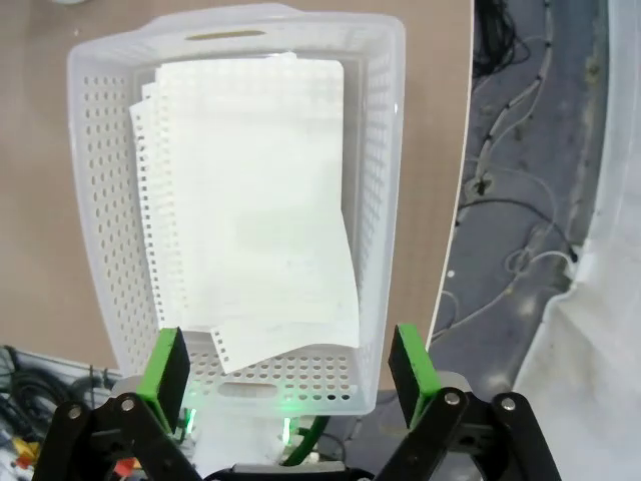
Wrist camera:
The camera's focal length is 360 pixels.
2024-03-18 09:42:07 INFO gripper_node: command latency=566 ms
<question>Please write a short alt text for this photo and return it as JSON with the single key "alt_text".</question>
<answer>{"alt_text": "Overhead view of a white plastic basket of hole-punched paper on a brown table, with two green-tipped gripper fingers at the bottom."}</answer>
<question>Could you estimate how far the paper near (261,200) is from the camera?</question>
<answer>11.1 in</answer>
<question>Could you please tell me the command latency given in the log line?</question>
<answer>566 ms</answer>
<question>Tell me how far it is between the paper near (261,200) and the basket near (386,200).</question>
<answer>4.3 in</answer>
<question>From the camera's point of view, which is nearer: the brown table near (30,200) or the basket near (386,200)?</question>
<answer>the basket</answer>
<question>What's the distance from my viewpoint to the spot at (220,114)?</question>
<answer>10.1 in</answer>
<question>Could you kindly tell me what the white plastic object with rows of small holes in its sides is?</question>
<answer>It is a plastic basket.</answer>
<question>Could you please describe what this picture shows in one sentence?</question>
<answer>A white perforated plastic basket holding a stack of white sheets with holes along one edge sits on a brown table, with a gripper's green-tipped black fingers in the foreground and cables on the floor to the right.</answer>
